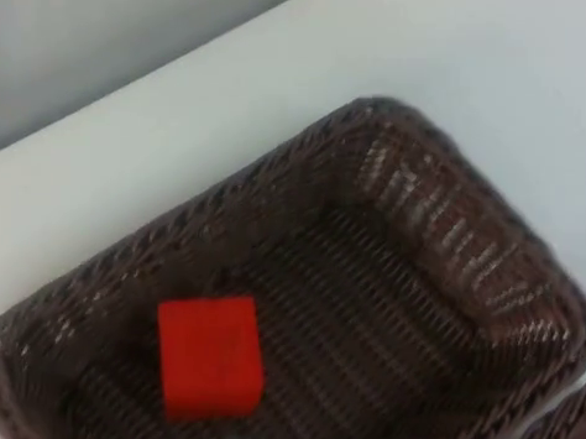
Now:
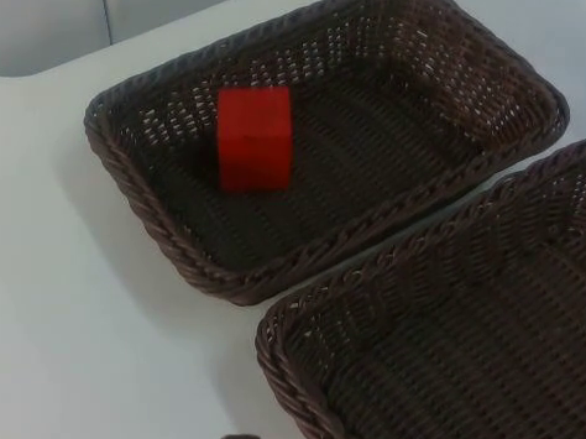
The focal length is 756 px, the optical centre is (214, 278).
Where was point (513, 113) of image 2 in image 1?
[523, 302]
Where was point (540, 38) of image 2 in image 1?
[532, 134]
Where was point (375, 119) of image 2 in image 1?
[349, 286]
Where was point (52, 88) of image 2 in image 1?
out of view
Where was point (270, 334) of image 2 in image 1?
out of view
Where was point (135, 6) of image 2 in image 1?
[19, 89]
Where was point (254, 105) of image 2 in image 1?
[211, 335]
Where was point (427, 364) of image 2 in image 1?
out of view
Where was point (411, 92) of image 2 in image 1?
[390, 240]
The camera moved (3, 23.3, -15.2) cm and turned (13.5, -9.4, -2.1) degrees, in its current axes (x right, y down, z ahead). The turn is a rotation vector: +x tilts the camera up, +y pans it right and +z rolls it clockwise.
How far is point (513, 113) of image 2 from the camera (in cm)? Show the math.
Match in image 1: (523, 302)
Lens distortion: small
Corrected for the turn = (523, 302) rotated by (-13.5, 9.4, 2.1) degrees = (692, 512)
Shift in y = 512 - 113 = 399 px
Pixels from centre = 512 - 278 = 234 px
Depth = (focal length × move down - pixels from centre × move ahead) / shift = (756 × 23.3 - 234 × (-15.2)) / 399 = (17614.8 - (-3556.8)) / 399 = 21171.6 / 399 = 53.1 cm
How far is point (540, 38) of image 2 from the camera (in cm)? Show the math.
Match in image 1: (532, 134)
Lens distortion: small
Corrected for the turn = (532, 134) rotated by (-13.5, 9.4, 2.1) degrees = (686, 324)
Shift in y = 324 - 38 = 286 px
Pixels from centre = 324 - 278 = 46 px
Depth = (focal length × move down - pixels from centre × move ahead) / shift = (756 × 23.3 - 46 × (-15.2)) / 286 = (17614.8 - (-699.2)) / 286 = 18314 / 286 = 64.0 cm
